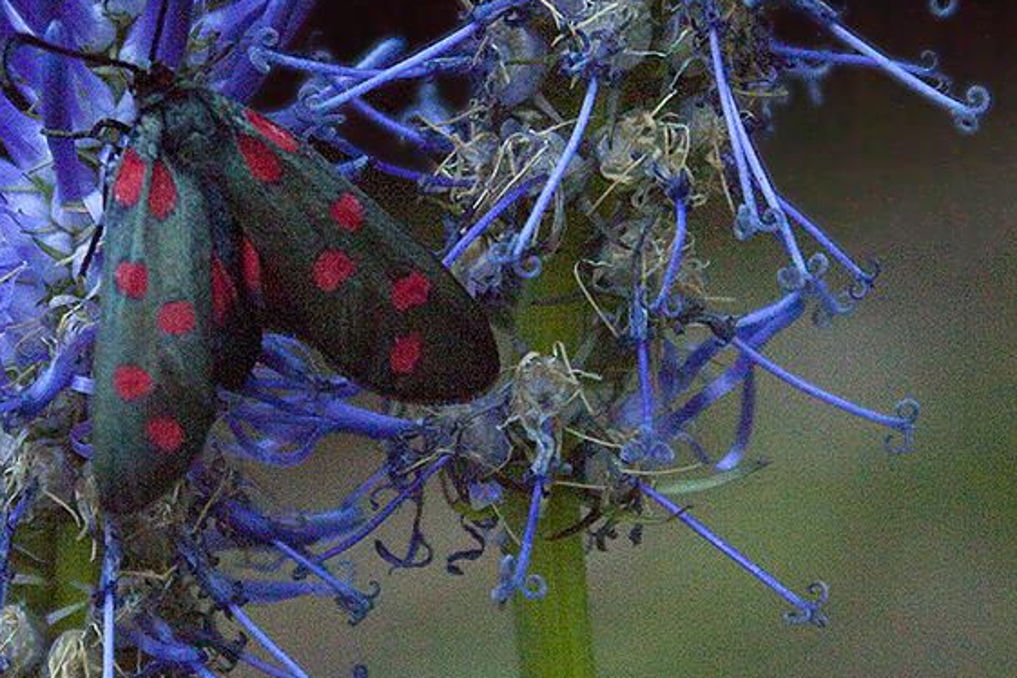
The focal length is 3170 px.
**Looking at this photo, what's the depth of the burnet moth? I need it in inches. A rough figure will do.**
Around 5 inches

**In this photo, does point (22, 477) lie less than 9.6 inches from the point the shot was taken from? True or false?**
True

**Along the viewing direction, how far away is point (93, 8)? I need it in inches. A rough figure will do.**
Around 5 inches

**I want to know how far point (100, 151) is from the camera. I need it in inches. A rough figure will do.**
Around 5 inches

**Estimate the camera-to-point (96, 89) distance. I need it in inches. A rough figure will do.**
Around 5 inches

